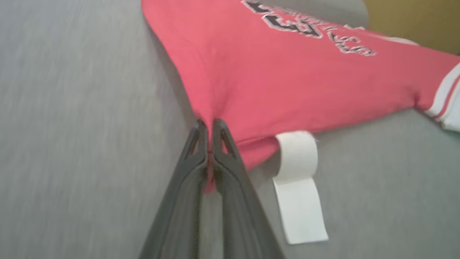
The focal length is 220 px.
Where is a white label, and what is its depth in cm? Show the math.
Location: (298, 187)
Edges: (291, 133), (304, 242)
Size in the image = √((304 - 291)² + (242 - 133)²) = 110 px
Actual size ≈ 5.9 cm
Distance = focal length · actual size / size in the image = 220 · 5.9 / 110 = 11.8 cm
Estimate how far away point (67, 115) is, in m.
0.12
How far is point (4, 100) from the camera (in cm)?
11.5
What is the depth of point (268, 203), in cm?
12.2
